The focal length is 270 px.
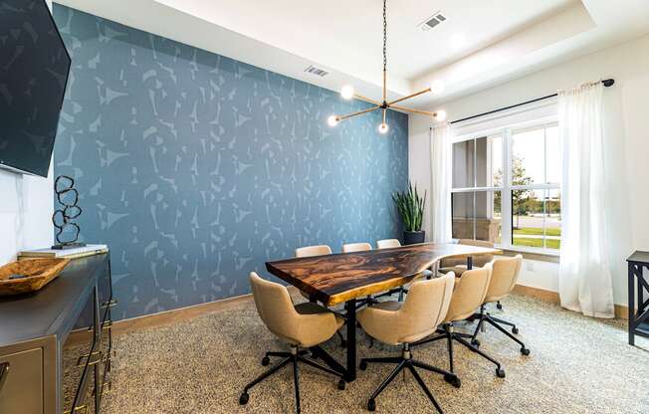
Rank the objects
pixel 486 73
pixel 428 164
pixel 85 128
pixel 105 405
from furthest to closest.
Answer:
pixel 428 164 > pixel 486 73 > pixel 85 128 > pixel 105 405

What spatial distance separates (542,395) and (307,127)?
3.73m

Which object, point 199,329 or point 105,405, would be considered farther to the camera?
point 199,329

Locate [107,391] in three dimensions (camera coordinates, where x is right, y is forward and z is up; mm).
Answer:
(-1463, 1835, -1242)

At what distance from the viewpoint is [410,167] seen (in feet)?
17.7

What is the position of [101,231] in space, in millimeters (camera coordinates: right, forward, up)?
(-2179, 2660, -238)

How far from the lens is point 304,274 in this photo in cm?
207

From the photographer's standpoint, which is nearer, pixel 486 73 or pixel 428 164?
pixel 486 73

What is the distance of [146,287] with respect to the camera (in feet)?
9.41

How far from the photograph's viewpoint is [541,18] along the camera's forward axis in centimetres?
308

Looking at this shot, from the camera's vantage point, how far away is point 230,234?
3.40 m

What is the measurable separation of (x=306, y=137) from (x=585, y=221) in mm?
3634

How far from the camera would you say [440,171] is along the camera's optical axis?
474cm

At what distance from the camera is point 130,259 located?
279 cm

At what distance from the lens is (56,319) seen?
2.75ft

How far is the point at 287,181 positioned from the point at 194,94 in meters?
1.53

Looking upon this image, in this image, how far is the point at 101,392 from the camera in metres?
1.72

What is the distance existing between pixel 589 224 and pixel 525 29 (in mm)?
2421

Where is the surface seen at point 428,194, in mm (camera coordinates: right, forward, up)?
(1935, 5074, 231)

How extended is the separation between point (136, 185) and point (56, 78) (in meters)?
1.38

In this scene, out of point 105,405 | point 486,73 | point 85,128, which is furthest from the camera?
point 486,73

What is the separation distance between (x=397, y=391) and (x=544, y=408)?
0.88 metres

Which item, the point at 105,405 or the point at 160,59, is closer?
the point at 105,405
